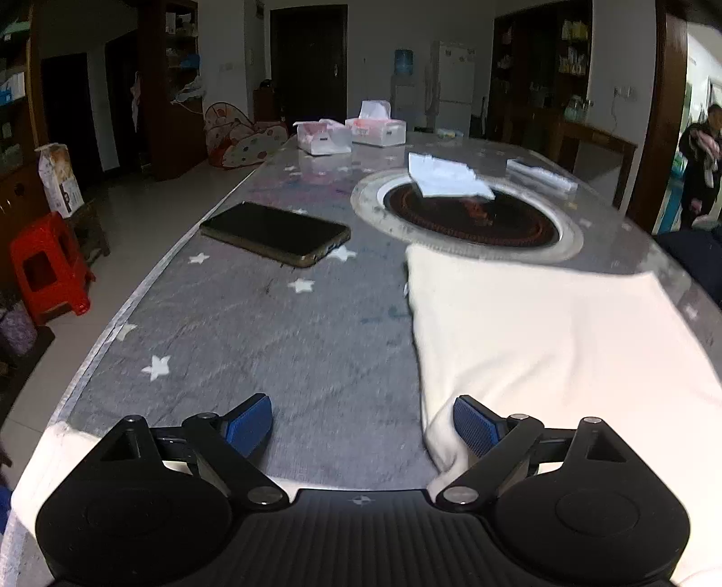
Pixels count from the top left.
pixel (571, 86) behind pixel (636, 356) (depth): 193 centimeters
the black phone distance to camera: 32 centimeters
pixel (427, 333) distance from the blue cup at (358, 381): blue cup not found
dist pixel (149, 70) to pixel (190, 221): 209 centimeters
